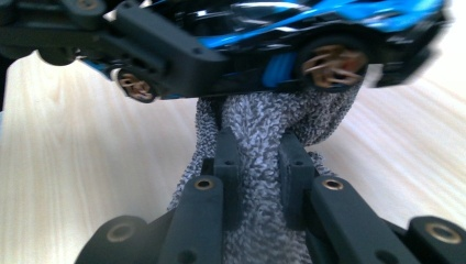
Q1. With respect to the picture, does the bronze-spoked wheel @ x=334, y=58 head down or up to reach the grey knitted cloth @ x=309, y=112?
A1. Down

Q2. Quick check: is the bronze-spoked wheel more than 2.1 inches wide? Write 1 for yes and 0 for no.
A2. 0

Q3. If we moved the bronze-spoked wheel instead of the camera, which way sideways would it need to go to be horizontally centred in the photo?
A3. Left

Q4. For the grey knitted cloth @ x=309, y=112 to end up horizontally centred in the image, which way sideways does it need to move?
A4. Left

